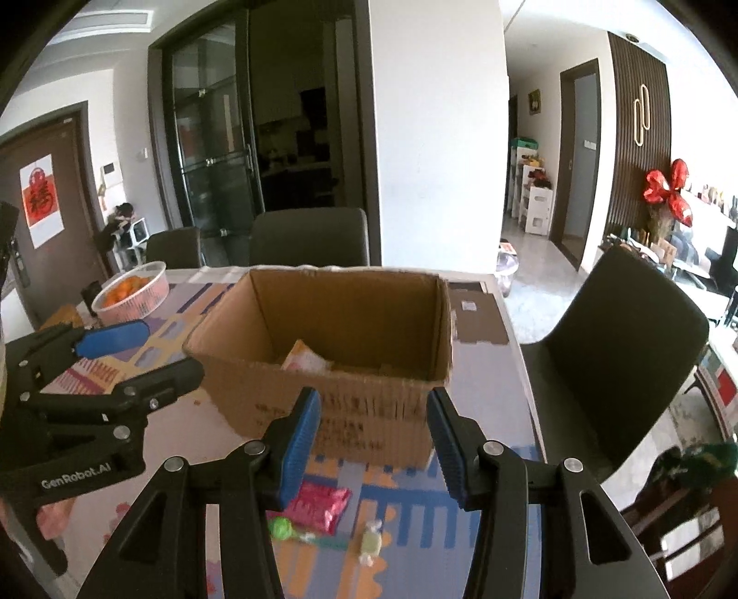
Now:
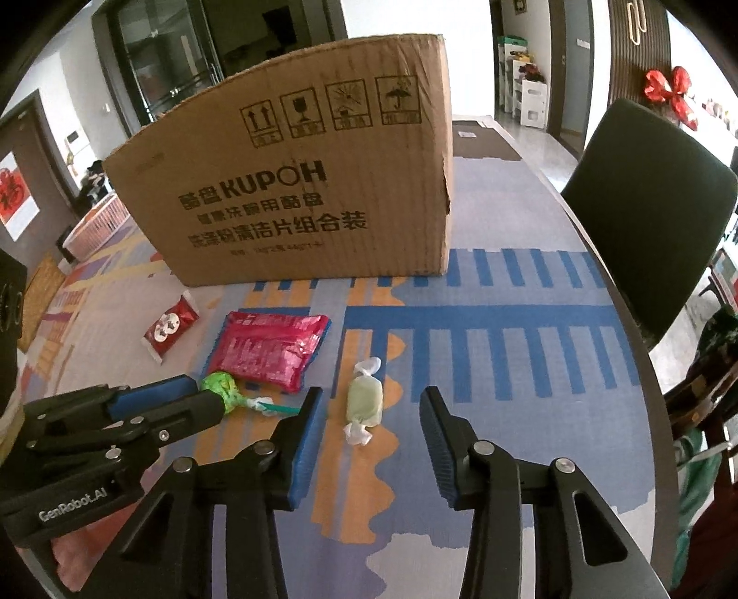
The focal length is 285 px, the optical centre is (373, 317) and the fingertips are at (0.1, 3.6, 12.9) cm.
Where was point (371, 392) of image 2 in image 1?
[375, 540]
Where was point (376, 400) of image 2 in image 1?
[377, 544]
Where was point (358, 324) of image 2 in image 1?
[369, 496]
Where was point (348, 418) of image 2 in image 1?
[361, 552]
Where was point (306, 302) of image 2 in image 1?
[334, 475]
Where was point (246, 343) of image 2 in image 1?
[299, 502]
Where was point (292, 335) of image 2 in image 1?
[329, 501]
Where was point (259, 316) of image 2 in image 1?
[306, 483]
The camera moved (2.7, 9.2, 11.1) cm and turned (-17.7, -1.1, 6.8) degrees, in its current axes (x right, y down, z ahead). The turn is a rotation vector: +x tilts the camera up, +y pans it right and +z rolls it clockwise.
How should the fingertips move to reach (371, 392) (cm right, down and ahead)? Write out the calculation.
Same point in image 1: (375, 540)
Lens distortion: too large to triangulate
Estimated depth ≈ 13.8 cm
Right of the camera ≈ -0.1 cm
Down from the camera ≈ 3.8 cm
Offset = (right, down, depth) - fingertips = (-0.1, 3.8, 13.8) - (0.1, 3.6, 12.9) = (-0.2, 0.2, 0.9) cm
Is that point where the fingertips would close? maybe
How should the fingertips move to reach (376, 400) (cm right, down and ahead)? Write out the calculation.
Same point in image 1: (377, 544)
Lens distortion: too large to triangulate
Estimated depth ≈ 13.5 cm
Right of the camera ≈ 0.1 cm
Down from the camera ≈ 4.1 cm
Offset = (right, down, depth) - fingertips = (0.1, 4.1, 13.5) - (0.1, 3.6, 12.9) = (0.0, 0.5, 0.6) cm
Is that point where the fingertips would close? yes
